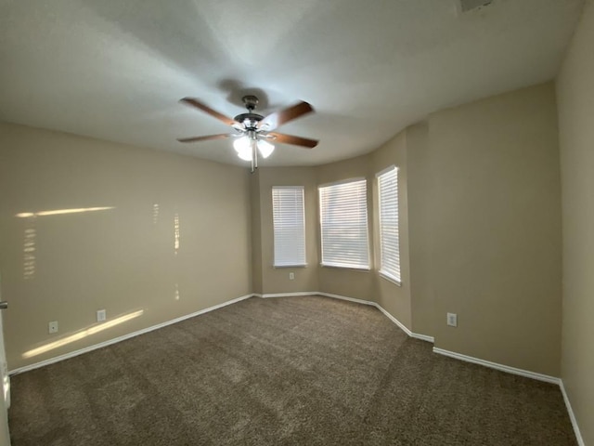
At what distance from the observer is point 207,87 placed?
6.32 feet

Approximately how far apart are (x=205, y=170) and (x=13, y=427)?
10.7 feet

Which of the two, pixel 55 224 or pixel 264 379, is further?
pixel 55 224

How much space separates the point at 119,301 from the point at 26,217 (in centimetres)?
128

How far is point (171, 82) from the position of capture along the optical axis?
72.6 inches

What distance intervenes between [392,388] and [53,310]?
3392 millimetres

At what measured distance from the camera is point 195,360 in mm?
2625

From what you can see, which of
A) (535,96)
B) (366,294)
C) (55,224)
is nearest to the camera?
(535,96)

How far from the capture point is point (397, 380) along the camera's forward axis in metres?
2.20

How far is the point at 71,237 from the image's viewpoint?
9.17ft

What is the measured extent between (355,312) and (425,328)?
41.8 inches

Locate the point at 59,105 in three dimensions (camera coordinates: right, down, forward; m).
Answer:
(-1.99, -0.98, 2.15)

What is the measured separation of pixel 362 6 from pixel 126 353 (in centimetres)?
365

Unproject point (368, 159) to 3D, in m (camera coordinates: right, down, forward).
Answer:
(1.13, -1.00, 4.04)

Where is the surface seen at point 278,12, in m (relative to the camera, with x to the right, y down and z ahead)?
(-0.09, -1.03, 1.26)

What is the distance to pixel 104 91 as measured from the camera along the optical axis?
195 centimetres

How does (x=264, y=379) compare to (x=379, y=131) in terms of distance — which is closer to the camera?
(x=264, y=379)

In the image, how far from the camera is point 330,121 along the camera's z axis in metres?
2.65

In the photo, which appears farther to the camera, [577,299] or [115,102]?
[115,102]

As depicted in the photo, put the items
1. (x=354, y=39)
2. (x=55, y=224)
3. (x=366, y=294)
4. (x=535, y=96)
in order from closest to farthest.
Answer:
(x=354, y=39), (x=535, y=96), (x=55, y=224), (x=366, y=294)

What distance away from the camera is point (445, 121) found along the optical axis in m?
2.47

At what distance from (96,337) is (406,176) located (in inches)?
160

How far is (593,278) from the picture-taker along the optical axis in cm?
140
